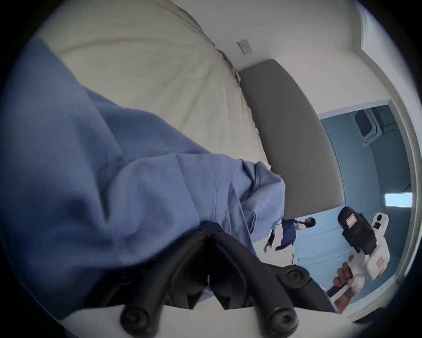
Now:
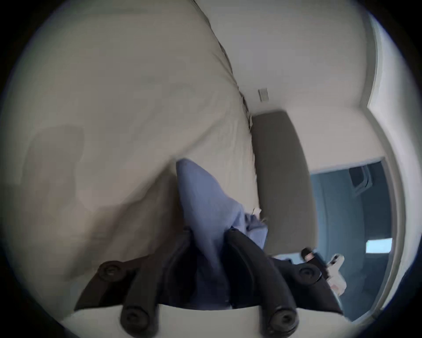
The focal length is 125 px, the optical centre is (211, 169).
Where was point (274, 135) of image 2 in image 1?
[268, 85]
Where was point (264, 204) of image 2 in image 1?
[273, 160]
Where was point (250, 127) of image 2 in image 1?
[239, 81]
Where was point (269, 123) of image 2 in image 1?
[259, 75]
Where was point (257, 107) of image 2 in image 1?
[242, 61]
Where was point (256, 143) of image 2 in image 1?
[249, 97]
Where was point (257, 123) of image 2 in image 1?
[245, 76]
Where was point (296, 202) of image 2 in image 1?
[310, 154]
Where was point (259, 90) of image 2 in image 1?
[238, 42]
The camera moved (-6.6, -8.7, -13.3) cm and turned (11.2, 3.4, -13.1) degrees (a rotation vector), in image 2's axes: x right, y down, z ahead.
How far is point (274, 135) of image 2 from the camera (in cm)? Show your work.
Same point in image 1: (268, 85)
Lens distortion: too large to triangulate
Depth by eye ≈ 117.3 cm
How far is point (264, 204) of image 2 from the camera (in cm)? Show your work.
Same point in image 1: (273, 160)
Lens distortion: too large to triangulate
Depth by eye ≈ 92.3 cm
